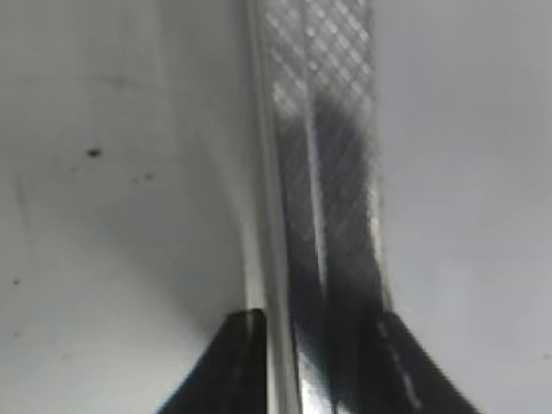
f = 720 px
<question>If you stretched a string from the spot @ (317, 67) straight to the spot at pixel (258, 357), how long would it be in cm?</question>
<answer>4.2 cm.</answer>
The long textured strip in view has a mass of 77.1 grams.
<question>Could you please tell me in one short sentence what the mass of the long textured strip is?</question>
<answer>The long textured strip has a mass of 77.1 grams.</answer>
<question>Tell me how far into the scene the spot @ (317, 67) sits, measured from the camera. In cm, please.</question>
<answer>10.0 cm.</answer>
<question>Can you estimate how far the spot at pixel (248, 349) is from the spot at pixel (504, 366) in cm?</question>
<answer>5.2 cm.</answer>
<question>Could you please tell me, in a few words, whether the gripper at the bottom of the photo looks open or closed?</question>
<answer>Slightly open</answer>
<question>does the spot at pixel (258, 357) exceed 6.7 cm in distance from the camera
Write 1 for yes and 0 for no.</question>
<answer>1</answer>
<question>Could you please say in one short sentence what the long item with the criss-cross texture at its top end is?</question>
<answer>It appears to be a long, shiny, silvery strip with a diamond-patterned texture.</answer>
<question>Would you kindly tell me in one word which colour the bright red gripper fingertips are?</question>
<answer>Black</answer>
